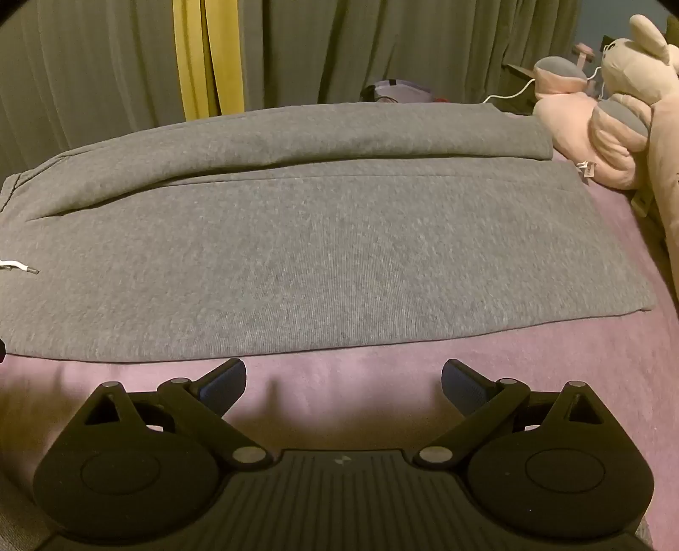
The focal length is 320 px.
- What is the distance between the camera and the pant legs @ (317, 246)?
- about 25.2 centimeters
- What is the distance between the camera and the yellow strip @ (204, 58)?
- about 73.7 centimeters
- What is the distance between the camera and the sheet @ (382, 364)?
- about 19.8 centimeters
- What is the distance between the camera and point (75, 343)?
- about 18.9 centimeters
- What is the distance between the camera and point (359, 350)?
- about 20.2 centimeters
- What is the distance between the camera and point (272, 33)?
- about 73.6 centimeters
